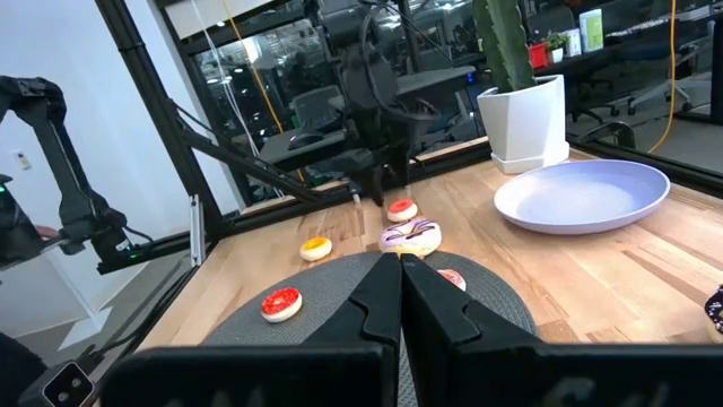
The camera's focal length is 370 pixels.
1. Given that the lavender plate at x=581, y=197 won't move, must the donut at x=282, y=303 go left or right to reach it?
right
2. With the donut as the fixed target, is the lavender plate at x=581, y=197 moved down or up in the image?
down
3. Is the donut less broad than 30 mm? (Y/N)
N
